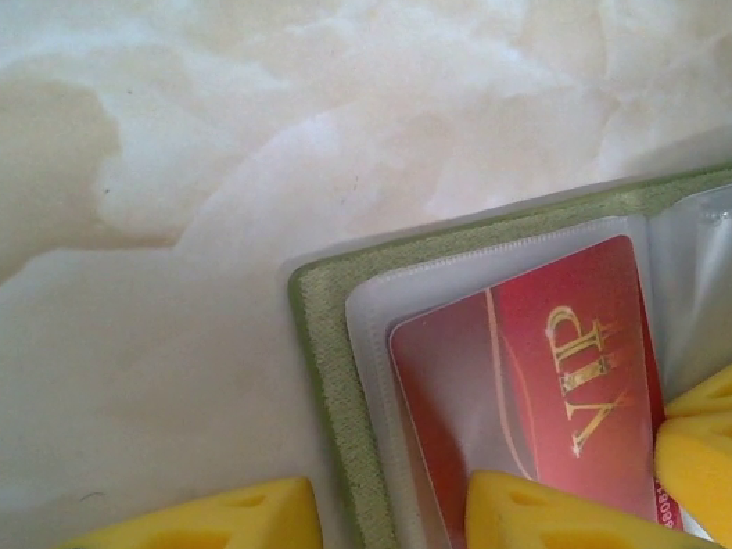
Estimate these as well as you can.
The camera is separated from the point at <699, 499> by one hundred millimetres.
The estimated depth of the point at <422, 526> from the camera is ninety-four millimetres.
The point at <293, 497> has a depth from the camera of eighty-two millimetres.
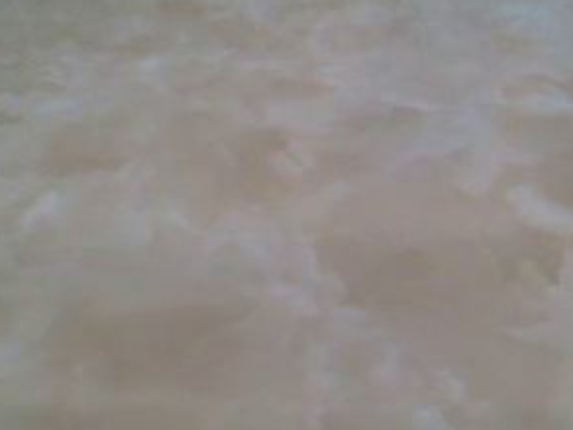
The camera is separated from the point at <138, 313> by two hundred fifteen millimetres.
The estimated depth of the point at <230, 73> from the camera is three hundred millimetres.
The point at <97, 313> has a depth from the camera of two hundred sixteen millimetres.
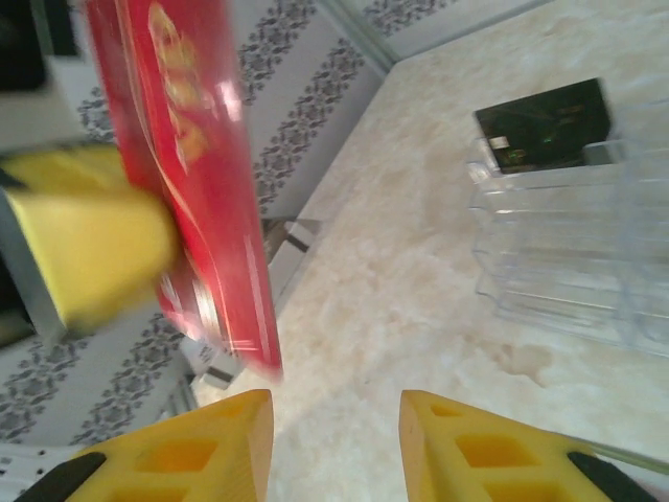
The camera is separated from the point at <381, 95> by seven hundred sixty millimetres.
The estimated depth of the point at <568, 149> from the camera is two hundred fifty-five millimetres.
The point at <221, 316> has a depth from the camera of one hundred millimetres.
